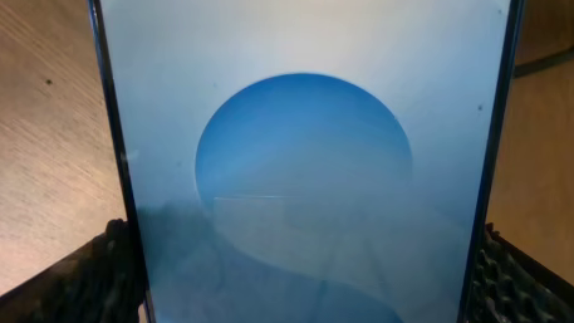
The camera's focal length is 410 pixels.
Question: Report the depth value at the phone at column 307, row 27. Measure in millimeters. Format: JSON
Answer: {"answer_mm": 72}

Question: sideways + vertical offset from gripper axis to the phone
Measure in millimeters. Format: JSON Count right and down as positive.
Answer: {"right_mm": 0, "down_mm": -53}

